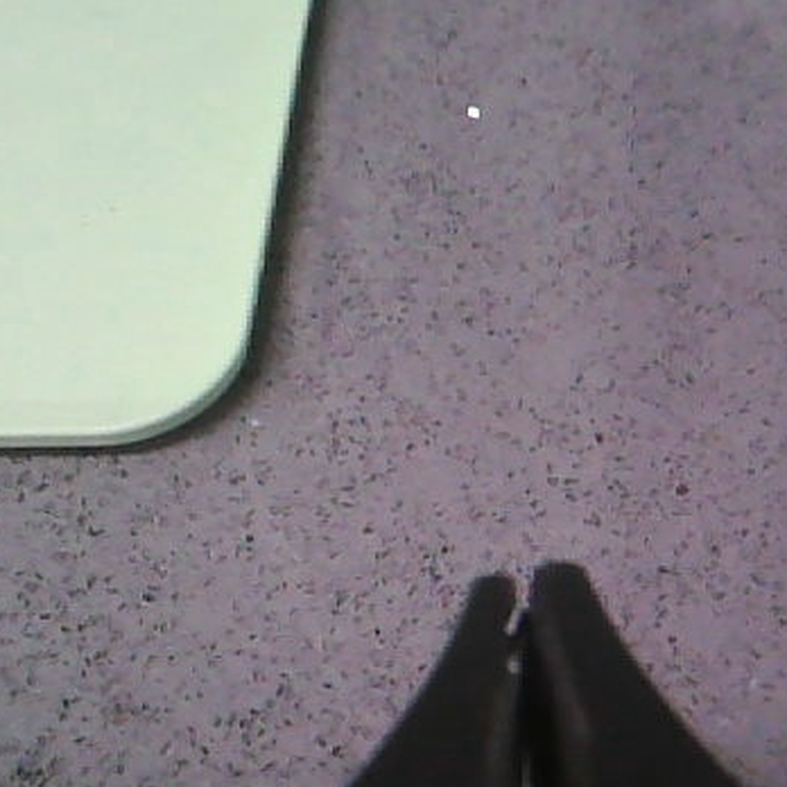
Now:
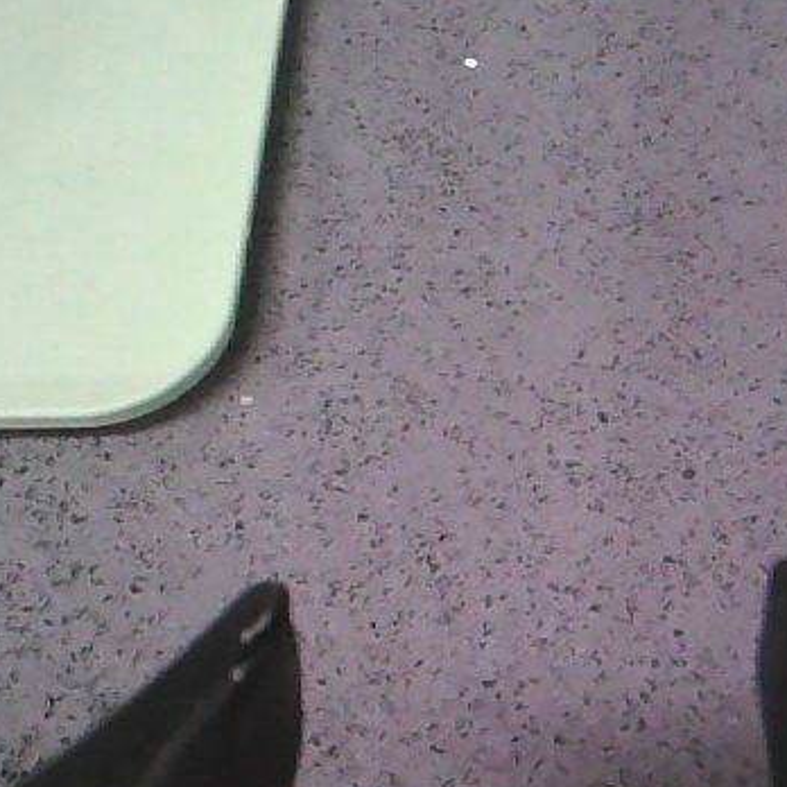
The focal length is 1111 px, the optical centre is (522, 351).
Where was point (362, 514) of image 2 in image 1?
[368, 528]
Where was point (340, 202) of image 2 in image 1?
[348, 239]
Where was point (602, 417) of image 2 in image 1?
[599, 437]
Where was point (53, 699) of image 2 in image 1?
[67, 702]
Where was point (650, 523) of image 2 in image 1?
[644, 536]
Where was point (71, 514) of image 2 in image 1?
[88, 527]
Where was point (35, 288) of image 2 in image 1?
[57, 318]
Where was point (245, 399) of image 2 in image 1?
[256, 420]
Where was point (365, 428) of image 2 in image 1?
[371, 447]
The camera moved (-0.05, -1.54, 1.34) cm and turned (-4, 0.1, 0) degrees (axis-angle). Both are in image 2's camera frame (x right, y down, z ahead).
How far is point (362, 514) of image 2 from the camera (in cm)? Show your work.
Match in image 1: (368, 528)
Lens distortion: small
Corrected for the turn = (368, 528) rotated by (4, -0.1, 0) degrees = (367, 449)
Shift in y = 449 - 514 = -65 px
Pixels from centre = 449 - 351 = 98 px
Depth = (focal length * move down - pixels from centre * move ahead) / shift = (1111 * (-1.54) - 98 * 1.34) / (-65) = (-1710.94 - 131.32) / (-65) = -1842.26 / (-65) = 28.3 cm
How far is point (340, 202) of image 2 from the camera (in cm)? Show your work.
Match in image 1: (348, 239)
Lens distortion: small
Corrected for the turn = (348, 239) rotated by (4, -0.1, 0) degrees = (344, 160)
Shift in y = 160 - 202 = -42 px
Pixels from centre = 160 - 351 = -191 px
Depth = (focal length * move down - pixels from centre * move ahead) / shift = (1111 * (-1.54) - (-191) * 1.34) / (-42) = (-1710.94 - (-255.94)) / (-42) = -1455 / (-42) = 34.6 cm
